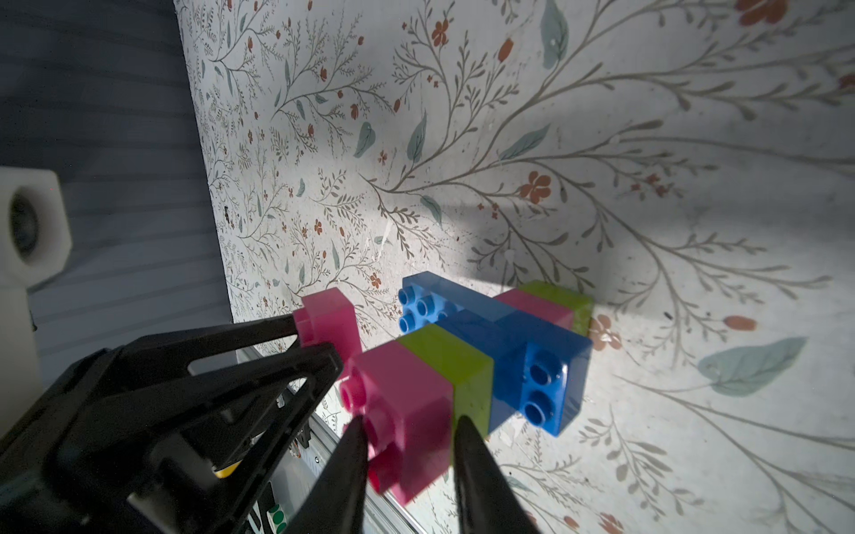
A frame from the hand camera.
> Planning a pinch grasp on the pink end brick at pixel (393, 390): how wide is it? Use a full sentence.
Edge to edge, the pink end brick at pixel (393, 390) spans 0.026 m.
